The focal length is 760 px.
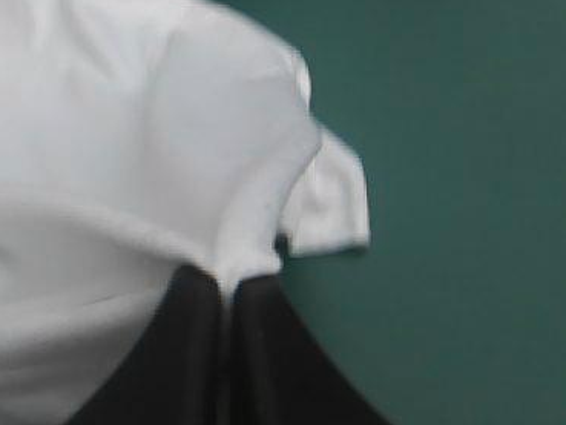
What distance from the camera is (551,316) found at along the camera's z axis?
1.623 feet

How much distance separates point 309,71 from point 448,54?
10.3 cm

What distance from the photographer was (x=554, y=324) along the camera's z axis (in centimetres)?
49.3

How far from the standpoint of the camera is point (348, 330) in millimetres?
489

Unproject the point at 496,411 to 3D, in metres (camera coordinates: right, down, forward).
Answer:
(0.122, 0.114, 0.474)

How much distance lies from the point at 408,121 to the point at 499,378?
17.7 centimetres

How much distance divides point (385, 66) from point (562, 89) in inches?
4.83

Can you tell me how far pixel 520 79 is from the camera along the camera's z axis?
1.830 feet

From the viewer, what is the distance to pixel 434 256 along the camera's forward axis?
0.508 metres

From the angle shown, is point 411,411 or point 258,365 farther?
point 411,411

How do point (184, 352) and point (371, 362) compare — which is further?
point (371, 362)

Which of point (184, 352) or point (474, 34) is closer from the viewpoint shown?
point (184, 352)

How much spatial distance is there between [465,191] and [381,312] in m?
0.103

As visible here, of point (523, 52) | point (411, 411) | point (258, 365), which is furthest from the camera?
point (523, 52)

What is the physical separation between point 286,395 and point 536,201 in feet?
1.536

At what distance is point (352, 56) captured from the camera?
56.6 cm

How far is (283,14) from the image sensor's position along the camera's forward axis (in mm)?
581

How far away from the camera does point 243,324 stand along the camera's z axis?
101 mm

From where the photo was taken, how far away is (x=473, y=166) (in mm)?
532

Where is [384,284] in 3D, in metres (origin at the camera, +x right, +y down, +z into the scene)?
(0.064, 0.045, 0.501)

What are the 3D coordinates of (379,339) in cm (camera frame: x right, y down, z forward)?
(5.8, 7.7, 48.8)

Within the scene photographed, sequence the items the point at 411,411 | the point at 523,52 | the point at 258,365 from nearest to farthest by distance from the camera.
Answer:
the point at 258,365 < the point at 411,411 < the point at 523,52

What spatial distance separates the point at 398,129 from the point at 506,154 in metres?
0.074
